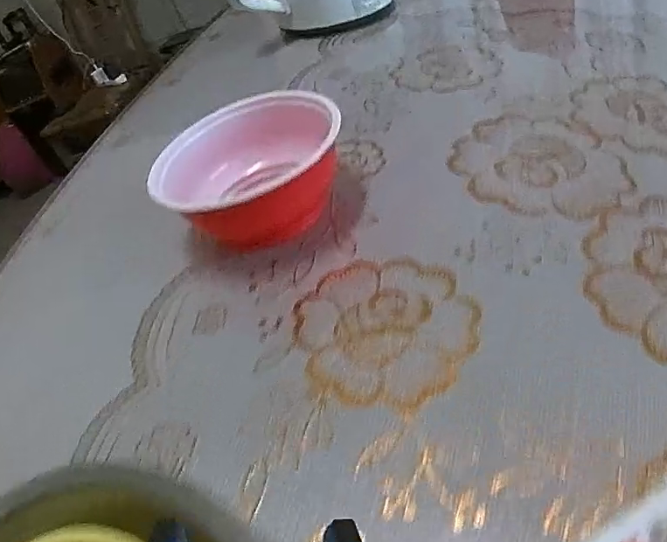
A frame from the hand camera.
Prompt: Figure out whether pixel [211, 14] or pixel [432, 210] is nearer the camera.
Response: pixel [432, 210]

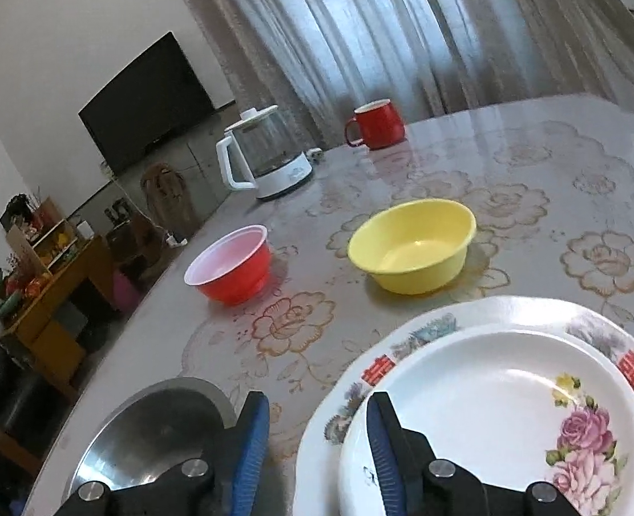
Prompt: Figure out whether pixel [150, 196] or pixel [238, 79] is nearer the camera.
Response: pixel [238, 79]

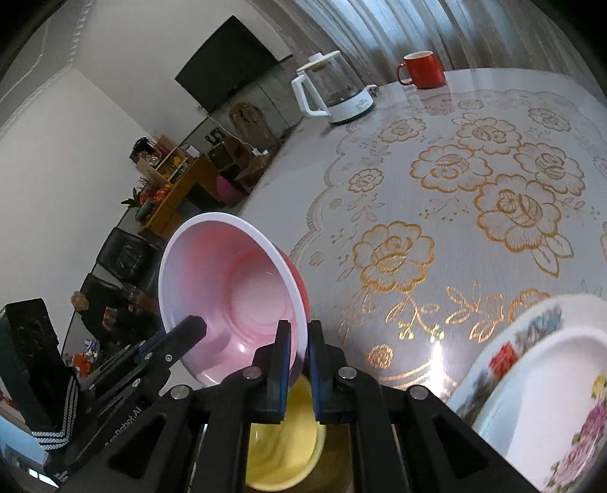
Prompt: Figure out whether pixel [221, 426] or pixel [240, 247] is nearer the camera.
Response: pixel [221, 426]

